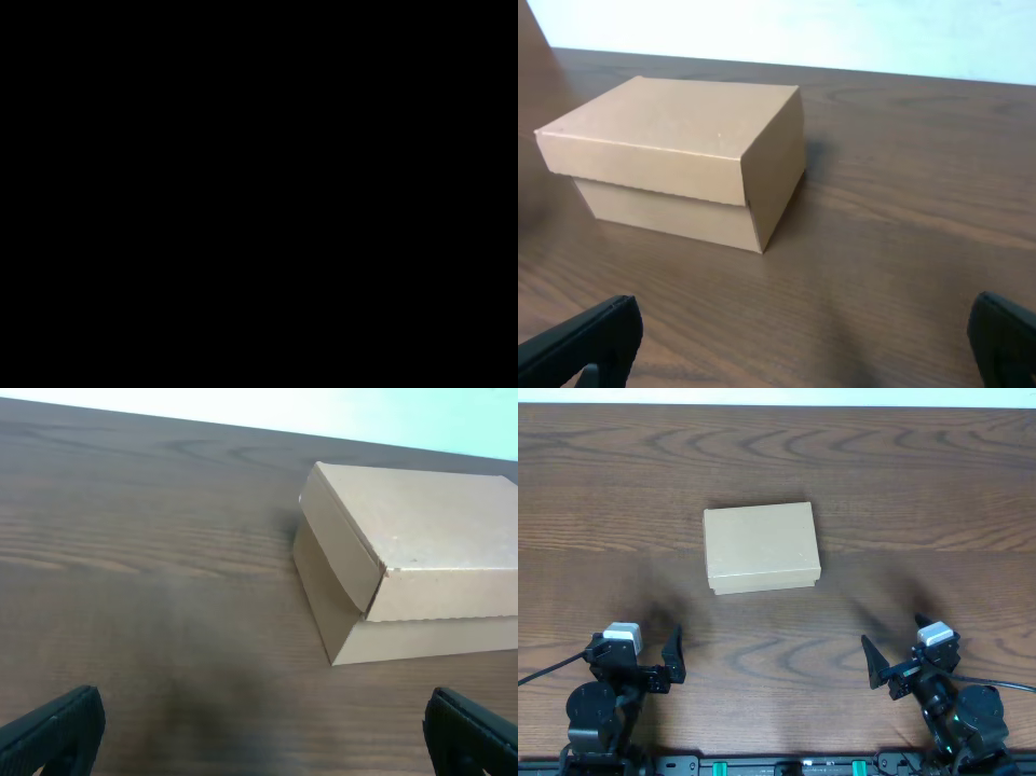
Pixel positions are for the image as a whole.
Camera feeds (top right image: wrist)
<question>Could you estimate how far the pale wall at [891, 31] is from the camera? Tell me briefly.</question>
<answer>The pale wall at [891, 31] appears at a camera distance of 54.7 cm.</answer>
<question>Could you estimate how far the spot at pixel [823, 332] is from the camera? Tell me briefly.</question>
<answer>The spot at pixel [823, 332] appears at a camera distance of 25.0 cm.</answer>
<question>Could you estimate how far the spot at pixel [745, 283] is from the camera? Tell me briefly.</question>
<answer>The spot at pixel [745, 283] appears at a camera distance of 29.1 cm.</answer>
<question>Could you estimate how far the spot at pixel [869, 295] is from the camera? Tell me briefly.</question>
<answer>The spot at pixel [869, 295] appears at a camera distance of 26.7 cm.</answer>
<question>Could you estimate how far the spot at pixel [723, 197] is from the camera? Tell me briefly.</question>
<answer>The spot at pixel [723, 197] appears at a camera distance of 26.3 cm.</answer>
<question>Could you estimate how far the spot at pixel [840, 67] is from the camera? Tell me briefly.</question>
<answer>The spot at pixel [840, 67] appears at a camera distance of 62.2 cm.</answer>
